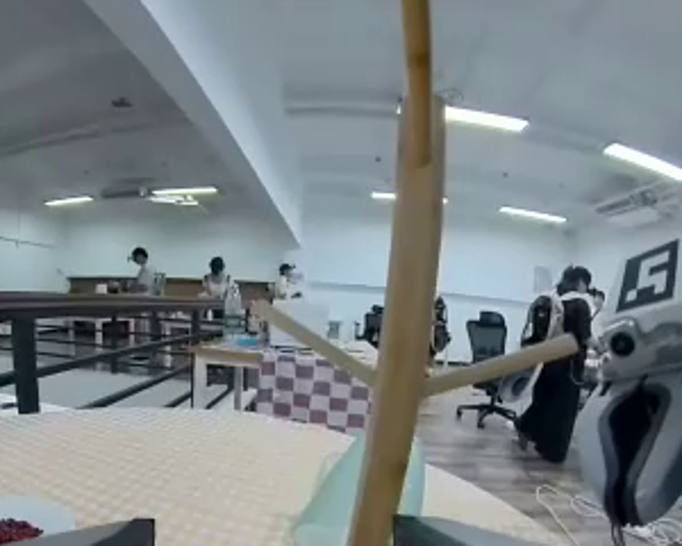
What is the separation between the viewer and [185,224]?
20.693 feet

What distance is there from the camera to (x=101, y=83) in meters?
3.35

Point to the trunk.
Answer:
[405,253]

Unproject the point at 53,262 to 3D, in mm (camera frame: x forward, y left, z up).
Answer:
(5442, 5559, 476)

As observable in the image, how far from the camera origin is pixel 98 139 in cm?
431.8

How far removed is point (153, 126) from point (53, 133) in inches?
65.32

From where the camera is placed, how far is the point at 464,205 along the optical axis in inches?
279.29

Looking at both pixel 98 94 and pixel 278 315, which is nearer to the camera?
pixel 278 315

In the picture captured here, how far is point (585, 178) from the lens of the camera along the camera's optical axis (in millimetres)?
5474

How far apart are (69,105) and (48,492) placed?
5.17 m

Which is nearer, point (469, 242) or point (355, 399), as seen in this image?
point (355, 399)

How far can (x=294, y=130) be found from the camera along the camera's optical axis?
4.85 meters

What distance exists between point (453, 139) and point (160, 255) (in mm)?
5421

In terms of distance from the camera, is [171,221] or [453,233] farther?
[453,233]

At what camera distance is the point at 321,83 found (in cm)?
398.4

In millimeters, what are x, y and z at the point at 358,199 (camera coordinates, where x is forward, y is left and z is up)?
(6989, -346, 1468)

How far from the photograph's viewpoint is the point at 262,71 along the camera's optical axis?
127.99 inches

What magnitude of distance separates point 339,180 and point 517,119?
12.431ft
